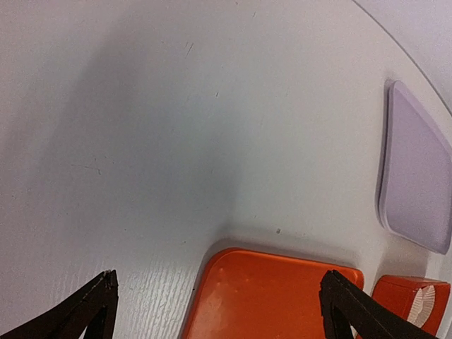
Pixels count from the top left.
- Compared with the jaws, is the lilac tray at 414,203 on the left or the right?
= right
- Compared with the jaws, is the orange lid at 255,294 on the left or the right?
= right
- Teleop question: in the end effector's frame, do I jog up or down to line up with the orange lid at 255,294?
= down
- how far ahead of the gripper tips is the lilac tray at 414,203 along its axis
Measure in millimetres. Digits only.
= 160
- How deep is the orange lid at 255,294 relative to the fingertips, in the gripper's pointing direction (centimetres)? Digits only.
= 5.3
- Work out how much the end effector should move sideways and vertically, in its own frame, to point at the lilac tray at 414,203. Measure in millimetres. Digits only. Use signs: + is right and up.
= (288, -78)
